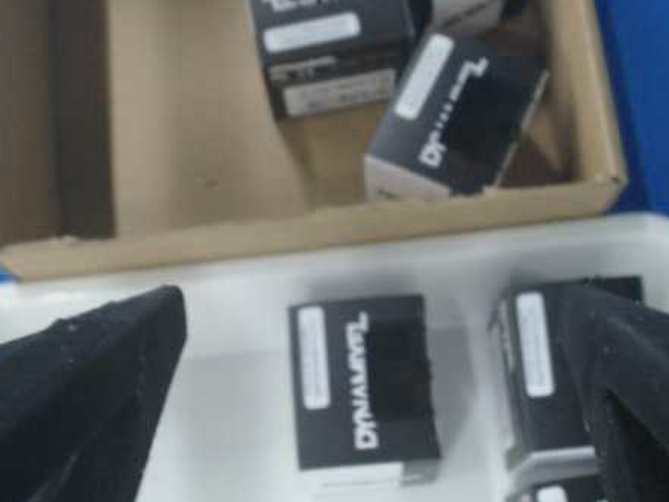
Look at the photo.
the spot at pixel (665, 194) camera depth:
39.7 cm
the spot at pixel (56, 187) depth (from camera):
40.9 cm
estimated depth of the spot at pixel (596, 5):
42.5 cm
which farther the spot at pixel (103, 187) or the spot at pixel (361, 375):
the spot at pixel (103, 187)
